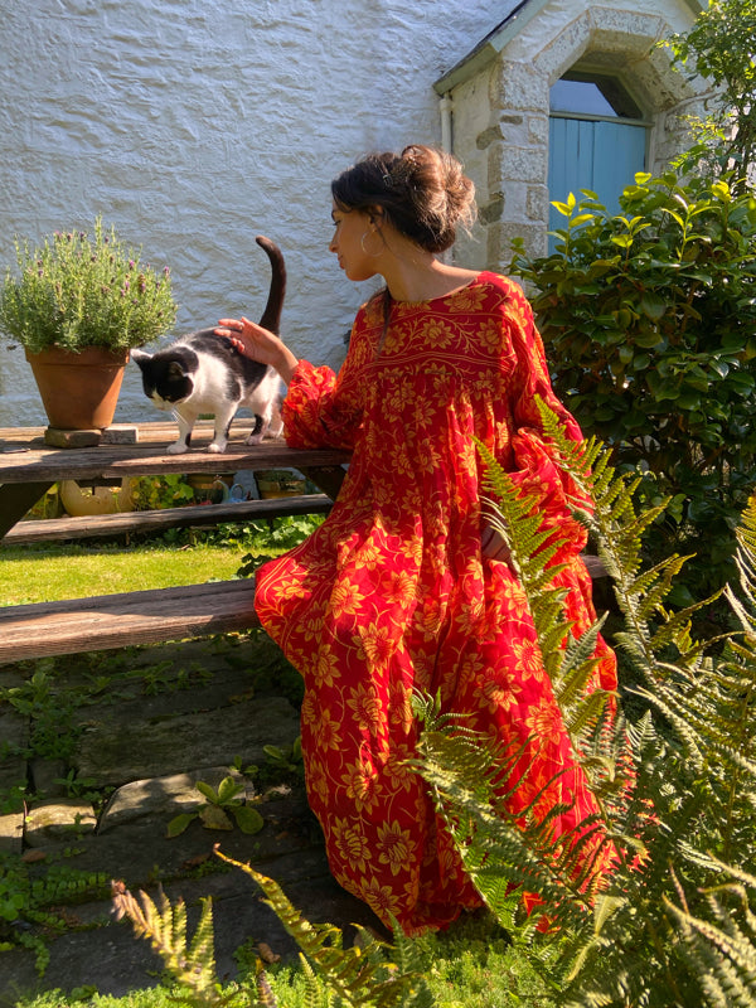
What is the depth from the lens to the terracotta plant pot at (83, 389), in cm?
237.5
